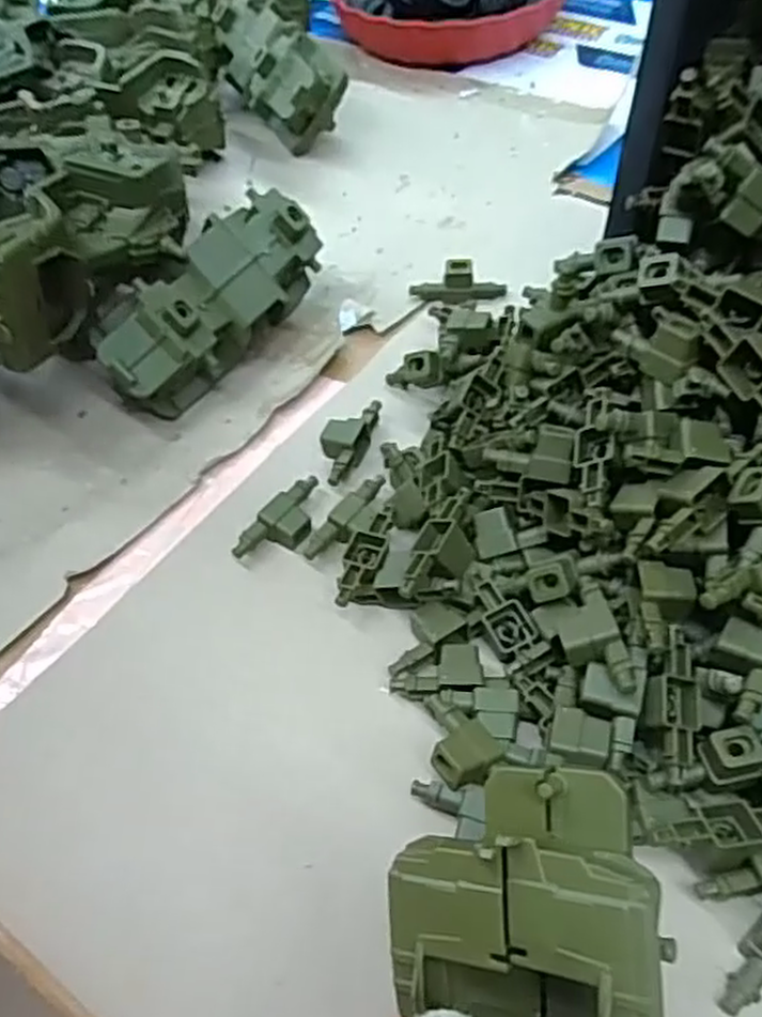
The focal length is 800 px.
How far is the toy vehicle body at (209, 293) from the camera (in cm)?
54.3
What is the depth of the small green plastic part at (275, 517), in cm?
46.3
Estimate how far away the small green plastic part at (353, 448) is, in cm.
49.3
